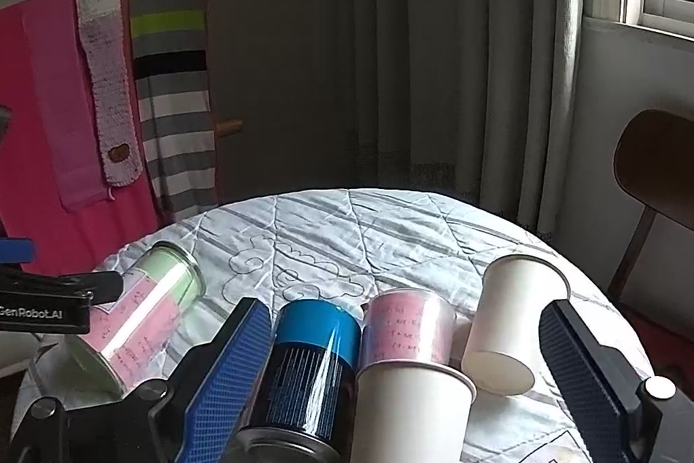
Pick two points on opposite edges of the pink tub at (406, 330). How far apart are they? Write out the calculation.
Real size ≈ 6.2 cm
Opposite edges: (363, 331), (454, 325)
Size in the image = sqrt((454 - 363)^2 + (331 - 325)^2) = 91 px
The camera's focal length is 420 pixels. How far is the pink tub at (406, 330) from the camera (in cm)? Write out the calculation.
Distance from the camera = focal length * real size / size in the image = 420 * 6.2 / 91 = 28.6 cm
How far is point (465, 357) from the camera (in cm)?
26.2
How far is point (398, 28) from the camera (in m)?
1.107
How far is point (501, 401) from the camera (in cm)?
26.1
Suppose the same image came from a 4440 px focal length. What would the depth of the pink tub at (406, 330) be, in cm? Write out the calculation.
Distance from the camera = focal length * real size / size in the image = 4440 * 6.2 / 91 = 302.5 cm
